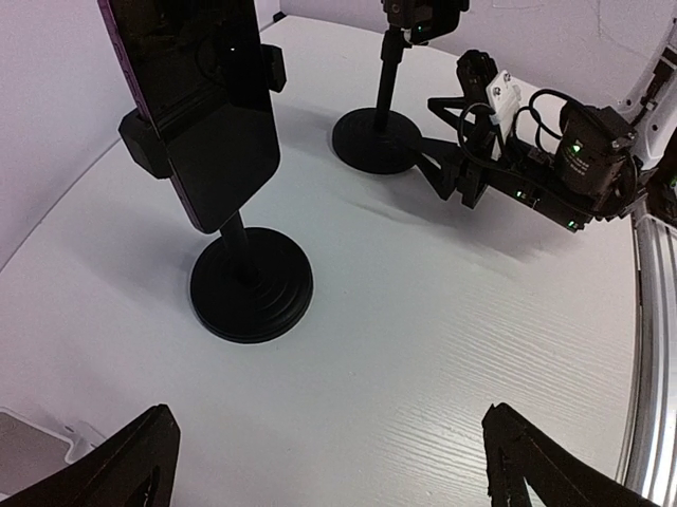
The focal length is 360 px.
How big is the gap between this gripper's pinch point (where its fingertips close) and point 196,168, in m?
0.12

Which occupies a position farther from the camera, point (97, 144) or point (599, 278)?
point (97, 144)

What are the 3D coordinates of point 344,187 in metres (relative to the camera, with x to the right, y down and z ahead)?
(0.017, -0.065, 0.389)

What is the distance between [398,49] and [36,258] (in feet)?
1.54

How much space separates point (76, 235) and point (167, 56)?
0.34m

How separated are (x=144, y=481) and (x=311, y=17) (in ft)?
2.73

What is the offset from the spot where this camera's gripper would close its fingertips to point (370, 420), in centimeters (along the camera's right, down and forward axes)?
(3.3, 8.4, 16.8)

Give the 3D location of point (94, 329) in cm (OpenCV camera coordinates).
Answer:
(-22.8, 7.9, 29.3)

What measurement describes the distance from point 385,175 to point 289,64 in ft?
0.95

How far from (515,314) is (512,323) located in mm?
11

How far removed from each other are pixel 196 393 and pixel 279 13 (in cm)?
78.5

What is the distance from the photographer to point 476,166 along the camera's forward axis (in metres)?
0.30

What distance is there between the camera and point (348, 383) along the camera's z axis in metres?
0.28

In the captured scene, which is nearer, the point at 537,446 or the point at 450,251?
the point at 537,446

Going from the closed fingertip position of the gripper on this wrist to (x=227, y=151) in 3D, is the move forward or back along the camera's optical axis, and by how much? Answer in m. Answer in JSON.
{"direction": "forward", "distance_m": 0.075}

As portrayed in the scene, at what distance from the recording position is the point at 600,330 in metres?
0.30

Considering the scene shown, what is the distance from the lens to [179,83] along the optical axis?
0.12 meters

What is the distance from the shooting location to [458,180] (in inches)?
12.86

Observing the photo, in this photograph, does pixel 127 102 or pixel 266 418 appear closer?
pixel 266 418

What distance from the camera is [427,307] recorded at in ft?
1.03

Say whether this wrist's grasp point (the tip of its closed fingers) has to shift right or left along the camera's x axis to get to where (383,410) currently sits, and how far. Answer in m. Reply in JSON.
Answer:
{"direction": "right", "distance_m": 0.044}

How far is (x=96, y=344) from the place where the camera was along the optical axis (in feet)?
0.93

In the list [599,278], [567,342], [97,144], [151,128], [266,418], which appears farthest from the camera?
[97,144]

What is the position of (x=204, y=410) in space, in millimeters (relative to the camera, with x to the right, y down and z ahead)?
(-101, 133, 261)

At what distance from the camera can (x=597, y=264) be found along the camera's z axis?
0.34 meters

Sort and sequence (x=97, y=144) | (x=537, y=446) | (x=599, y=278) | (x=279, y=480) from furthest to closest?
(x=97, y=144)
(x=599, y=278)
(x=279, y=480)
(x=537, y=446)

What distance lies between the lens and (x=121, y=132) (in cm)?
13.3
